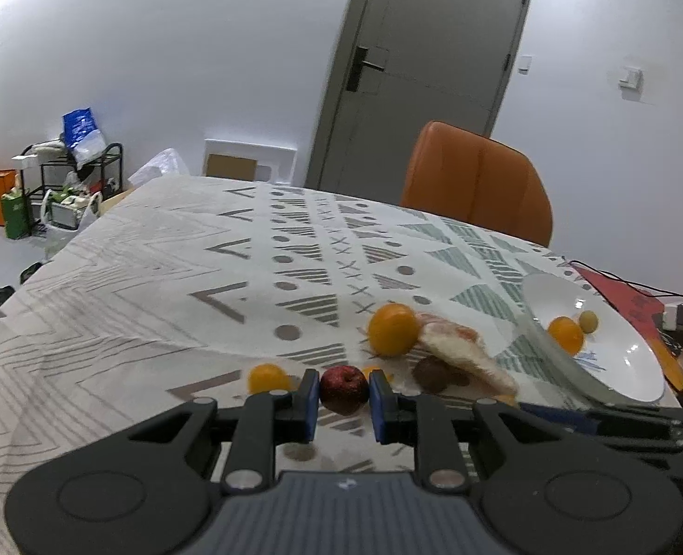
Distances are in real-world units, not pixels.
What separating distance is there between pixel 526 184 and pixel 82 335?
0.99 metres

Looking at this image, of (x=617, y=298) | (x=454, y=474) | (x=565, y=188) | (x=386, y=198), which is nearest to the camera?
(x=454, y=474)

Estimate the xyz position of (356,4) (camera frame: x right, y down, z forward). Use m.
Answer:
(0.065, -1.293, 1.262)

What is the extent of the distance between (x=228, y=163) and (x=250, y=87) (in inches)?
15.46

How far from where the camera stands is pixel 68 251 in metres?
0.26

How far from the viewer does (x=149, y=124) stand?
144.2 centimetres

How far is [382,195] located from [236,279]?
161.0 centimetres

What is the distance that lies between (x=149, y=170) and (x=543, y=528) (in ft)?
5.56

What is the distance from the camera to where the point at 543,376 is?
0.26 metres

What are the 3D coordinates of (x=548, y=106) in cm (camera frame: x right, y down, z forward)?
(91.0, -77.8, 120.3)

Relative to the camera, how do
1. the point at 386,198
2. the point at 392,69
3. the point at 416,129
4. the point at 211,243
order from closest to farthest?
1. the point at 211,243
2. the point at 392,69
3. the point at 416,129
4. the point at 386,198

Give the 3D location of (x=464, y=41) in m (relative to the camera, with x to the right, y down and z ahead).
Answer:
(0.616, -1.214, 1.382)

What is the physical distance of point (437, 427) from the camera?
0.261 ft

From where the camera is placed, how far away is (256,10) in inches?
48.45

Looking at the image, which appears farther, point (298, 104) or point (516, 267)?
point (298, 104)

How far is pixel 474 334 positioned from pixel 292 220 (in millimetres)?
248

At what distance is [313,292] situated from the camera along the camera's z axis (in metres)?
0.28

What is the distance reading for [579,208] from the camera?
1.04 meters

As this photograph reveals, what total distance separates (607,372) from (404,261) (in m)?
0.27

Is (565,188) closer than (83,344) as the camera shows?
No

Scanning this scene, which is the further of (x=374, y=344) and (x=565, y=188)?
(x=565, y=188)

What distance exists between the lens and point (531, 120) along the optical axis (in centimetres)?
131.9

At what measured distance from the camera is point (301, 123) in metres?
1.57
